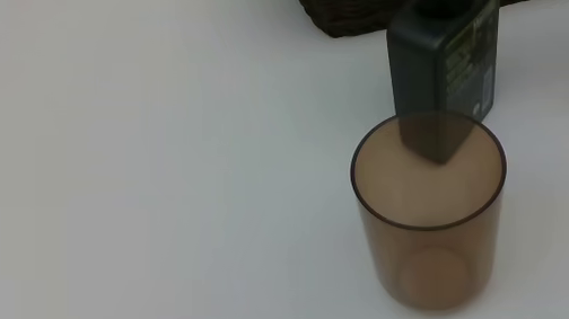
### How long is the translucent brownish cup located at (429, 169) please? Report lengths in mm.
about 104 millimeters

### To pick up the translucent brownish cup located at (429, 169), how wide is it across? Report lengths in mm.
about 64 millimeters

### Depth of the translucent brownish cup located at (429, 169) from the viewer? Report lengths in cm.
about 36.7 centimeters

